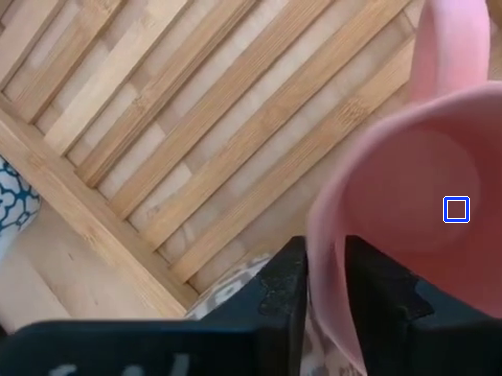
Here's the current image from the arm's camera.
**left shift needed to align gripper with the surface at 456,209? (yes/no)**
no

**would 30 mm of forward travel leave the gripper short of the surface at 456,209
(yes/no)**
yes

